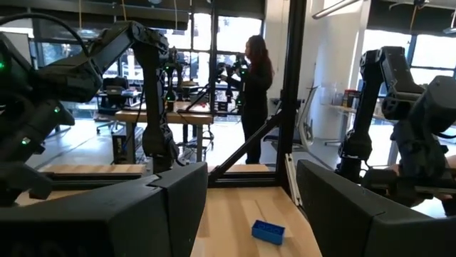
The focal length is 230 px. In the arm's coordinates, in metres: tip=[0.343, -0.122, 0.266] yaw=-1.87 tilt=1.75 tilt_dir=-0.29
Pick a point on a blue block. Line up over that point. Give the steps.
Blue block: at (268, 232)
Going straight down, the gripper lands: below the picture
Gap right in the picture ≈ 0.084 m
Gap up in the picture ≈ 0.328 m
Picture right, in the arm's axes = (cos(yaw), sin(yaw)) = (cos(-1.87), sin(-1.87)) = (-0.295, -0.956)
Picture up, in the arm's axes = (-sin(yaw), cos(yaw)) = (0.956, -0.295)
Move = gap right * picture right + gap up * picture up = 0.084 * (-0.295, -0.956) + 0.328 * (0.956, -0.295) = (0.289, -0.177) m
New position = tip + move = (0.343, -0.122) + (0.289, -0.177) = (0.632, -0.299) m
Length of the move = sqrt(0.289^2 + (-0.177)^2) = 0.339 m
Lined up before the move (within 0.02 m)? 0.339 >= 0.02, so no
